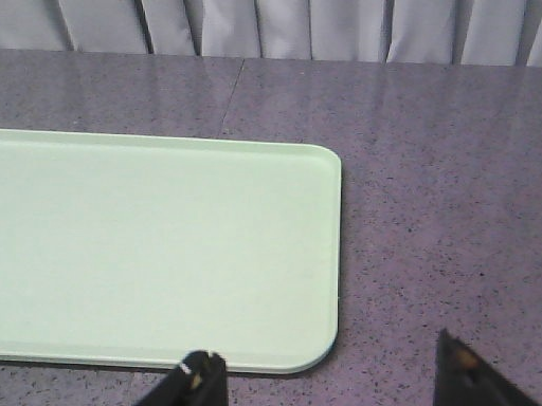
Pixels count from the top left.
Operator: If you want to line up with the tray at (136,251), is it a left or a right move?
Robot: Left
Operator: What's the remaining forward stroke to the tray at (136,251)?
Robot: Around 27.1 centimetres
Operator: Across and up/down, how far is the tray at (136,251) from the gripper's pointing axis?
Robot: Left 14.3 centimetres and down 7.5 centimetres
